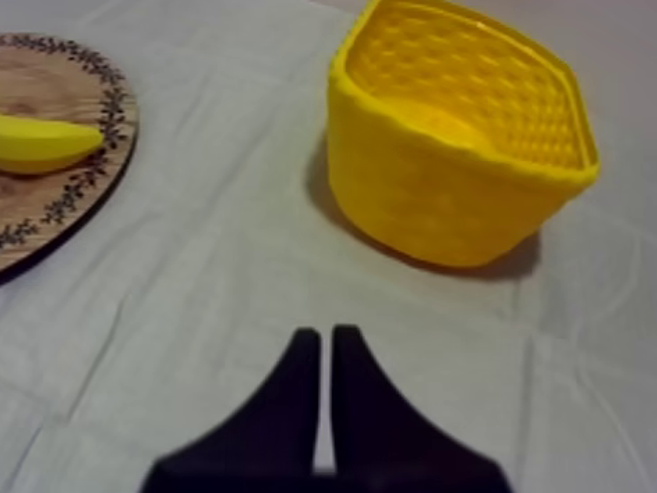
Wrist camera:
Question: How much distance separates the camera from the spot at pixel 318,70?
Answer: About 19.5 in

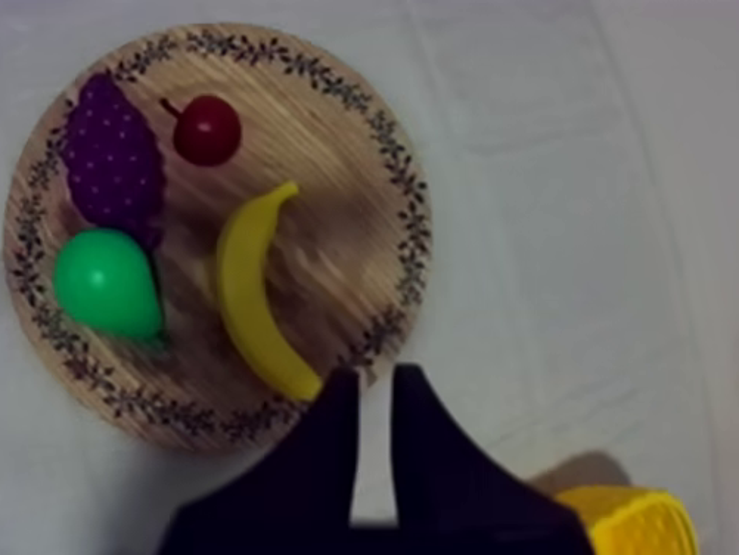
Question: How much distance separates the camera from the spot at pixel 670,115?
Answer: About 18.7 in

